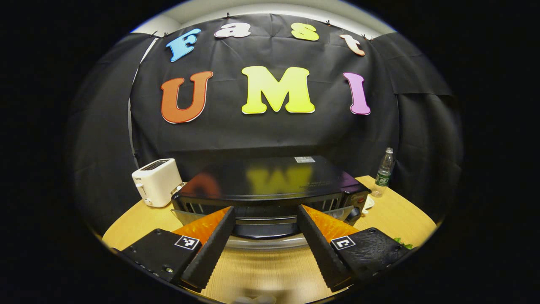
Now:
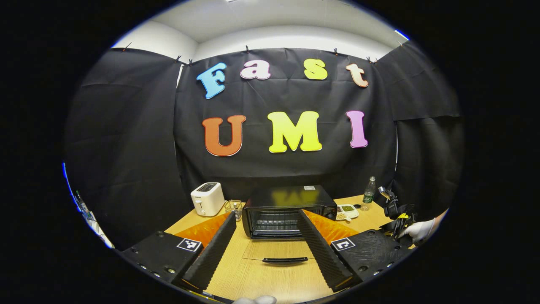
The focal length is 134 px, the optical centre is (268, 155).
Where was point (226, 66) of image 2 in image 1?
[200, 31]
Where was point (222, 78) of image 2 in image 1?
[193, 41]
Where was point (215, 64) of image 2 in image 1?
[189, 31]
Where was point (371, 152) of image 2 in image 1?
[372, 124]
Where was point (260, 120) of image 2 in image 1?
[231, 76]
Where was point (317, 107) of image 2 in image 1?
[307, 64]
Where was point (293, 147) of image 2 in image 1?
[276, 107]
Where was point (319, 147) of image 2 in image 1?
[310, 108]
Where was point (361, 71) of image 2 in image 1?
[356, 42]
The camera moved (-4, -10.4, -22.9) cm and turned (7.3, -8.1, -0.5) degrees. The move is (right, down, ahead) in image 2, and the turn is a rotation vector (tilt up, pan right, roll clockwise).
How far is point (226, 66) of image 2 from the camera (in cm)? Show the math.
In image 1: (200, 31)
Lens distortion: too large to triangulate
Depth: about 75.6 cm
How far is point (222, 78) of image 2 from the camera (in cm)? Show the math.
In image 1: (193, 41)
Lens distortion: too large to triangulate
Depth: about 76.8 cm
